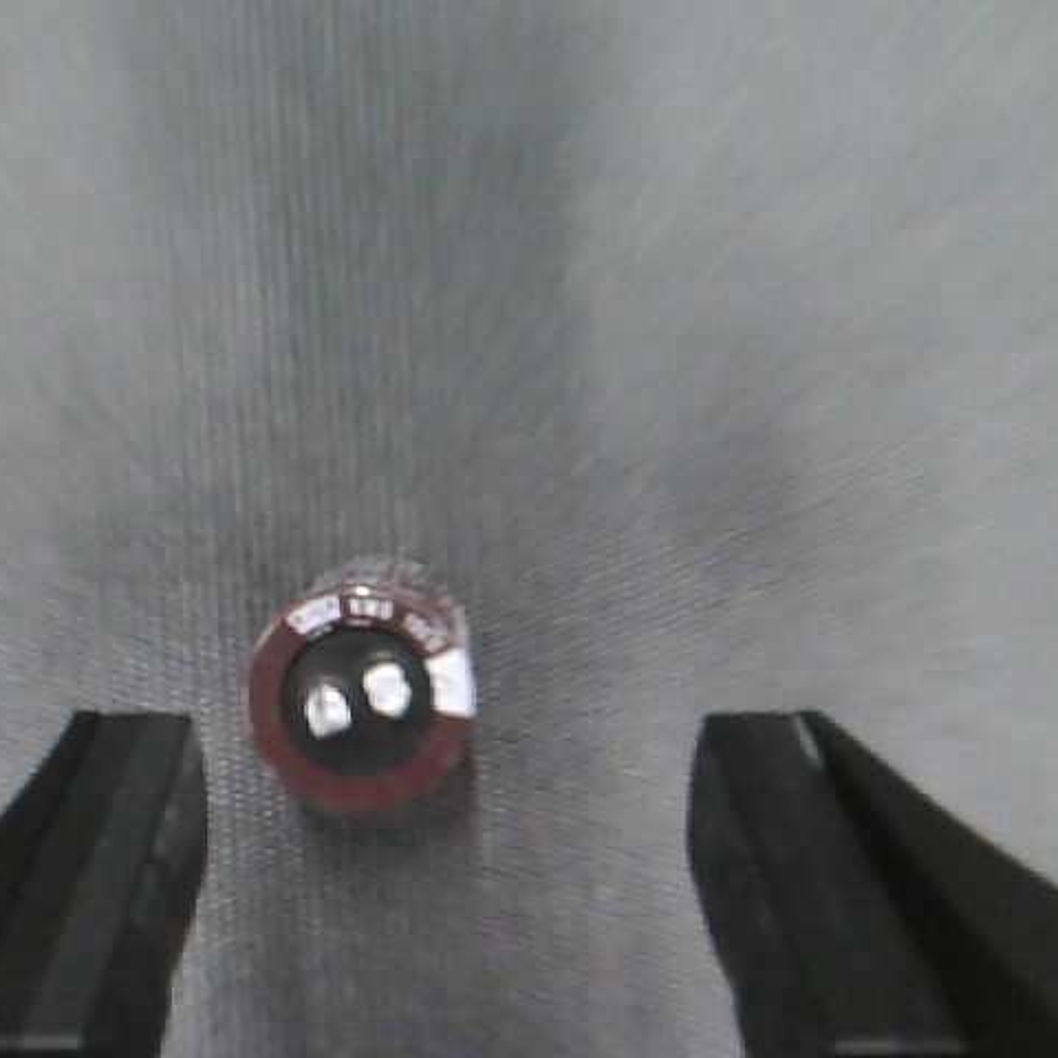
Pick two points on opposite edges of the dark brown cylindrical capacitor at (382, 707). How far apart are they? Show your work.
True size ≈ 3.2 cm
Endpoints: (294, 604), (441, 776)
Apparent size = √((441 − 294)² + (776 − 604)²) = 226 px
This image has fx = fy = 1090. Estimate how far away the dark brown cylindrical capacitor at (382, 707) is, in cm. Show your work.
Distance = focal length × true size / apparent size = 1090 × 3.2 / 226 = 15.4 cm
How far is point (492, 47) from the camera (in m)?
0.186
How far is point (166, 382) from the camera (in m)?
0.189
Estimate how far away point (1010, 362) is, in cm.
18.6
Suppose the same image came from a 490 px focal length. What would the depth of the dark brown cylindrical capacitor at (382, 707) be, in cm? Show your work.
Distance = focal length × true size / apparent size = 490 × 3.2 / 226 = 6.9 cm
